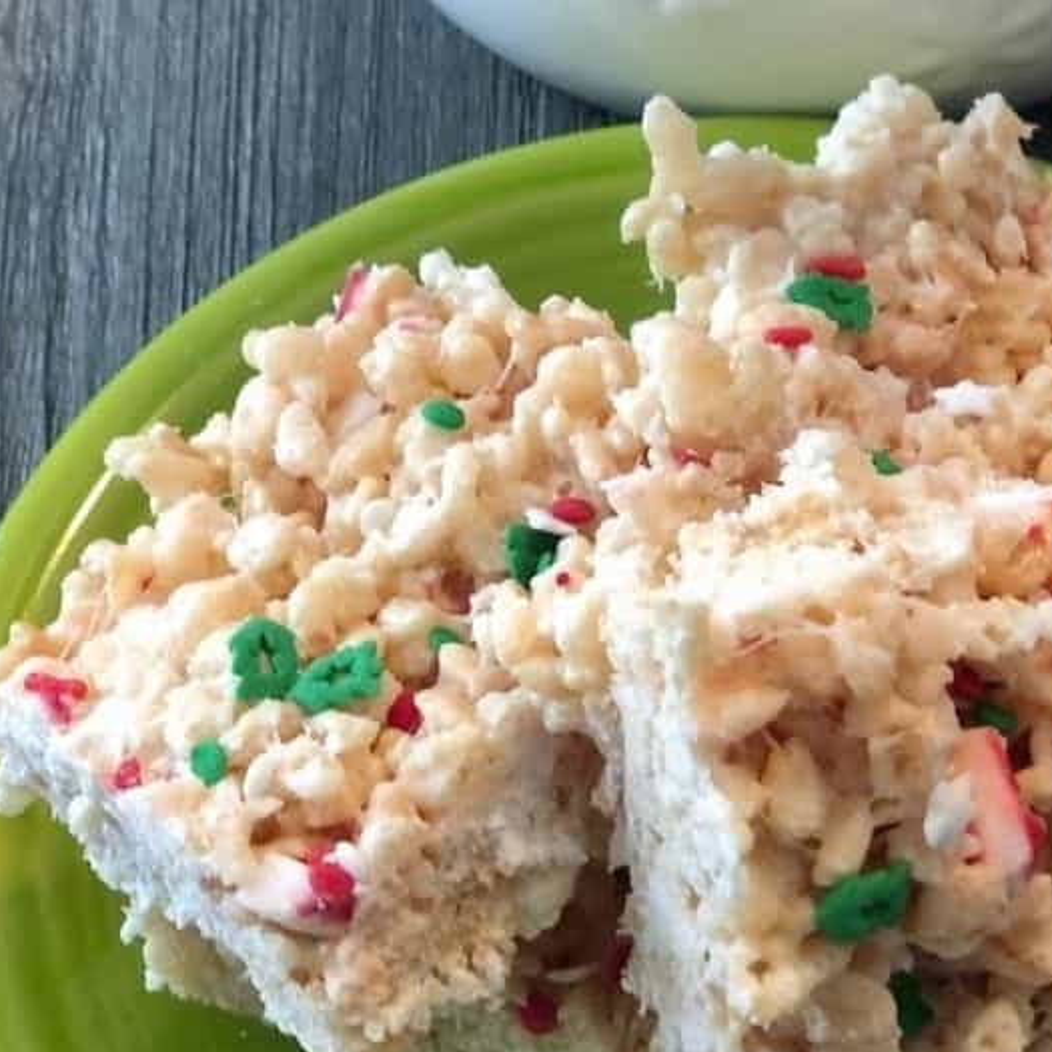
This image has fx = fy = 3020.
From the lens, the crushed peppermint candy piece located at (x=998, y=802) is about 262 mm away.
The estimate for the length of the crushed peppermint candy piece located at (x=998, y=802) is 13 mm.
Straight-line distance, the rice krispie treat square located at (x=940, y=872) to the crushed peppermint candy piece located at (x=998, y=802): 8 mm.
